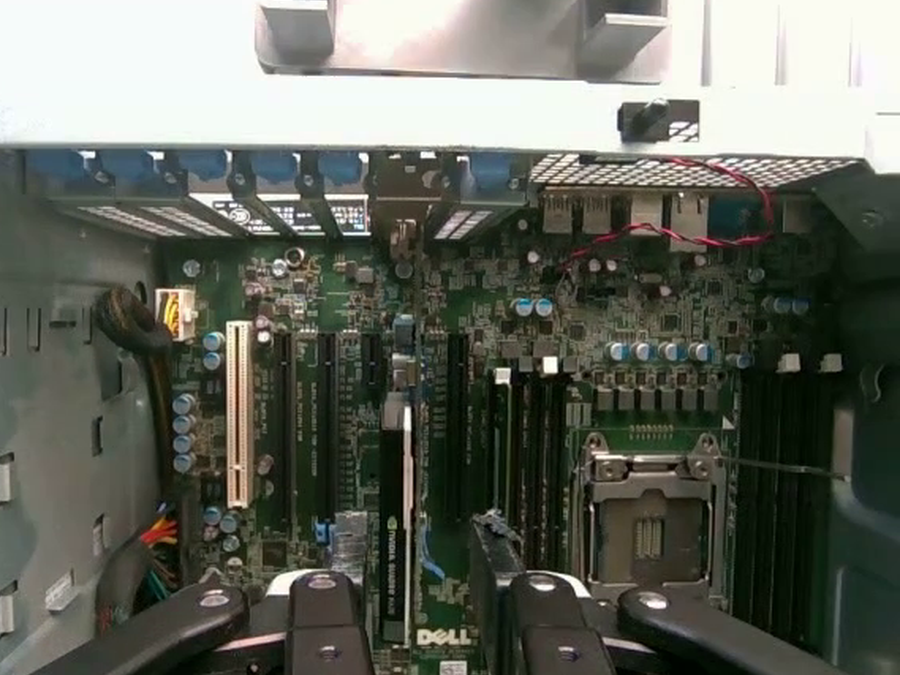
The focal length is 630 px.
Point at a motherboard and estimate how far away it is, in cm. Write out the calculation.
Location: (514, 348)
Opposite edges: (176, 476), (740, 427)
Apparent size = sqrt((740 - 176)^2 + (476 - 427)^2) = 566 px
True size: about 27.4 cm
Depth = focal length * true size / apparent size = 630 * 27.4 / 566 = 30.5 cm
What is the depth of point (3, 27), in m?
0.30
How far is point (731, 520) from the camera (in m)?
0.30
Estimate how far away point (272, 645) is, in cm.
9.2
